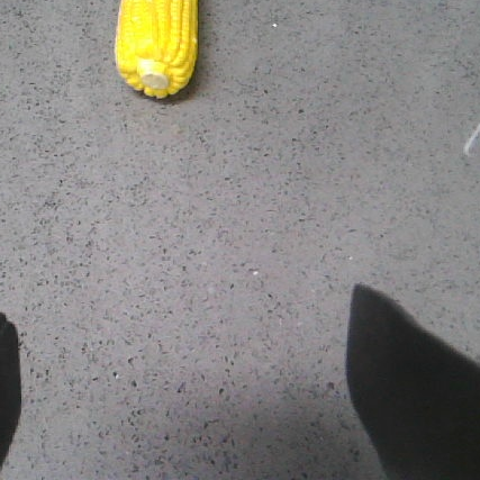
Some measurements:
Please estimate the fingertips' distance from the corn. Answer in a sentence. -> Distance is 248mm.
